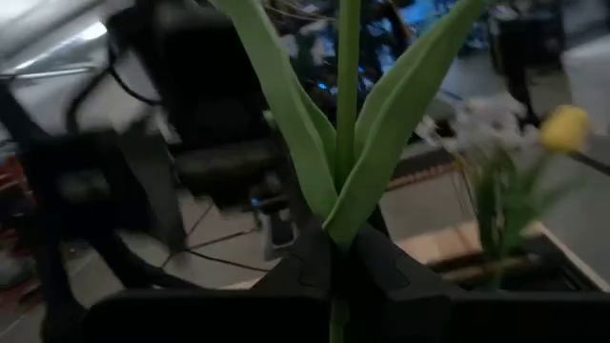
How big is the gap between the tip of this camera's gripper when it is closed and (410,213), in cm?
226.6

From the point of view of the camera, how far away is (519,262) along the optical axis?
0.518 metres

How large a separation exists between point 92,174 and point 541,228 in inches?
26.99

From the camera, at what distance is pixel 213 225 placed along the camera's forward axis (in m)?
3.446

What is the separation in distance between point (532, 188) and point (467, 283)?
261 mm

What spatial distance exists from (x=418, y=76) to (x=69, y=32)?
17.747ft

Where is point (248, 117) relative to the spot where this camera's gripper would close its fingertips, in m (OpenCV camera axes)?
(-0.048, -0.053, 0.086)

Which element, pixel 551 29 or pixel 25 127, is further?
pixel 551 29

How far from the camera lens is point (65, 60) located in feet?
13.597

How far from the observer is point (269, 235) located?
4.883ft

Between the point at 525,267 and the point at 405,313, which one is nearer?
the point at 405,313

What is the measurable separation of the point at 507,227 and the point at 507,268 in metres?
0.220

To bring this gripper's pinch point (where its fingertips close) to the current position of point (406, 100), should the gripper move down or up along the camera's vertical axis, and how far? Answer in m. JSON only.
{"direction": "up", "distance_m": 0.038}

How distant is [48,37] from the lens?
13.172 ft

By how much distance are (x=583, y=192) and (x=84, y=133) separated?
2.396m

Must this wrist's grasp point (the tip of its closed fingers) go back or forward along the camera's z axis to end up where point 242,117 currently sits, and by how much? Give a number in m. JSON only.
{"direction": "forward", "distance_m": 0.085}

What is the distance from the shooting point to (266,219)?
1495mm

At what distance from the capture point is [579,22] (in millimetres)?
3555

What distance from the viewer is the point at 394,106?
0.085 meters

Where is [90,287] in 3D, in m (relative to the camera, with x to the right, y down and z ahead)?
(-2.219, 1.171, 3.150)

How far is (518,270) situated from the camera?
0.511 metres

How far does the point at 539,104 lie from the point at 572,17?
58.32 inches

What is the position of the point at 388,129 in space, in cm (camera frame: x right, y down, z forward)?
(2.2, -1.2, 8.6)

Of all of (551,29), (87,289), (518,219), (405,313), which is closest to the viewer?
(405,313)

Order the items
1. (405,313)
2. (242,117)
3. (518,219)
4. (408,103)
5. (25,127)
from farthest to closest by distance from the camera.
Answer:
(25,127), (518,219), (242,117), (408,103), (405,313)

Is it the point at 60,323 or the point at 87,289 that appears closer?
the point at 60,323

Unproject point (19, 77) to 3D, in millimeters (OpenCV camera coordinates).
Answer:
(-3766, -1242, 4044)
